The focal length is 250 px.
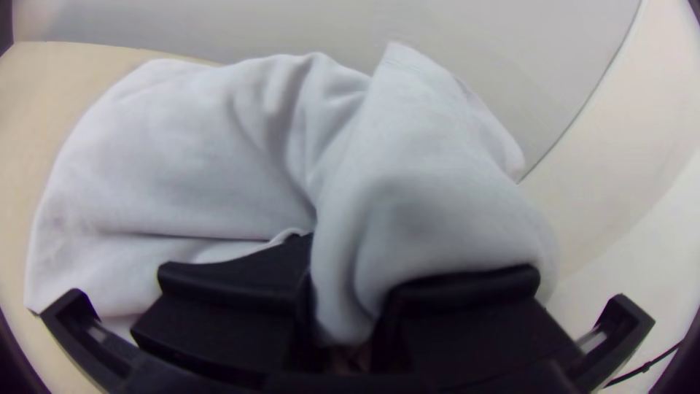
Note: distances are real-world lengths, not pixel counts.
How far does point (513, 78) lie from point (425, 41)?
151mm

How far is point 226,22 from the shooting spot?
28.4 cm

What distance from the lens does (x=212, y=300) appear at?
3.6 centimetres

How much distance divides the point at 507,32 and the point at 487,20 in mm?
36

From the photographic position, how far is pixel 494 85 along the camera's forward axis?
1.041 feet

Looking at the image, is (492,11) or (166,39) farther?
(166,39)

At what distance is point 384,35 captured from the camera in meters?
0.29

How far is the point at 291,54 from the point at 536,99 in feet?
1.28

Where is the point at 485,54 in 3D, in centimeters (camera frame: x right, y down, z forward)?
(18.7, -15.7, 28.7)

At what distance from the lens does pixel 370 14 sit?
0.899ft

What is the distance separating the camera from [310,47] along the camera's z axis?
0.31 m

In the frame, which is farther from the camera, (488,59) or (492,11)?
(488,59)

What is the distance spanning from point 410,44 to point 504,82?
0.16 metres

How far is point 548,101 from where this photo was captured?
31.3cm

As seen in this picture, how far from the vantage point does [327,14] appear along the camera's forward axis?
277 millimetres

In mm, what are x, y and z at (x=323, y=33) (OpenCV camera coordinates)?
(-36, -176, 297)

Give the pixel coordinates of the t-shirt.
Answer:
(182,153)

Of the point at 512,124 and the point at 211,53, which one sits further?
the point at 512,124
